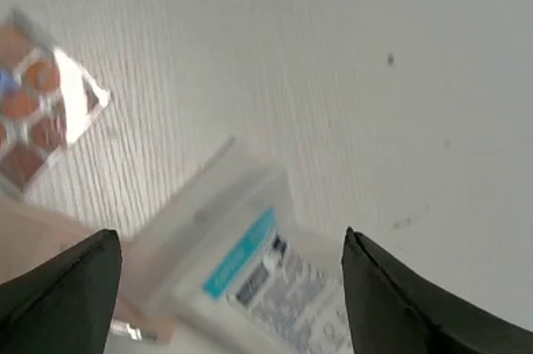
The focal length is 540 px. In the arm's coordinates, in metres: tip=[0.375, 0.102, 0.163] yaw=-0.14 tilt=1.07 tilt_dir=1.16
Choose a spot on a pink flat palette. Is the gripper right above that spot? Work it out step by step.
Pink flat palette: at (22, 251)
Spot straight below the gripper: (116, 247)
Gap right in the image ≈ -0.046 m
Gap up in the image ≈ -0.002 m
Image right, in the arm's axes = (cos(yaw), sin(yaw)) = (cos(-0.14), sin(-0.14)) = (0.990, -0.140)
Image up, in the arm's axes = (-sin(yaw), cos(yaw)) = (0.140, 0.990)
Move = gap right × image right + gap up × image up = -0.046 × (0.990, -0.140) + (-0.002) × (0.140, 0.990) = (-0.046, 0.004) m
New position = tip + move = (0.375, 0.102) + (-0.046, 0.004) = (0.329, 0.106) m
Distance to move = √((-0.046)² + 0.004²) = 0.046 m
Lined up (within 0.02 m)? 0.046 ≥ 0.02, so no
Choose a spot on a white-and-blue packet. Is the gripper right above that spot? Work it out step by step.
White-and-blue packet: at (266, 292)
Spot straight below the gripper: (116, 247)
Gap right in the image ≈ 0.065 m
Gap up in the image ≈ -0.022 m
Image right, in the arm's axes = (cos(yaw), sin(yaw)) = (cos(-0.14), sin(-0.14)) = (0.990, -0.140)
Image up, in the arm's axes = (-sin(yaw), cos(yaw)) = (0.140, 0.990)
Move = gap right × image right + gap up × image up = 0.065 × (0.990, -0.140) + (-0.022) × (0.140, 0.990) = (0.061, -0.031) m
New position = tip + move = (0.375, 0.102) + (0.061, -0.031) = (0.436, 0.071) m
Distance to move = √(0.061² + (-0.031)²) = 0.068 m
Lined up (within 0.02 m)? 0.068 ≥ 0.02, so no
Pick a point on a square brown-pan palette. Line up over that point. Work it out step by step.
Square brown-pan palette: at (11, 101)
Spot straight below the gripper: (116, 247)
Gap right in the image ≈ -0.056 m
Gap up in the image ≈ 0.072 m
Image right, in the arm's axes = (cos(yaw), sin(yaw)) = (cos(-0.14), sin(-0.14)) = (0.990, -0.140)
Image up, in the arm's axes = (-sin(yaw), cos(yaw)) = (0.140, 0.990)
Move = gap right × image right + gap up × image up = -0.056 × (0.990, -0.140) + 0.072 × (0.140, 0.990) = (-0.045, 0.079) m
New position = tip + move = (0.375, 0.102) + (-0.045, 0.079) = (0.330, 0.181) m
Distance to move = √((-0.045)² + 0.079²) = 0.091 m
Already lined up (within 0.02 m)? 0.091 ≥ 0.02, so no
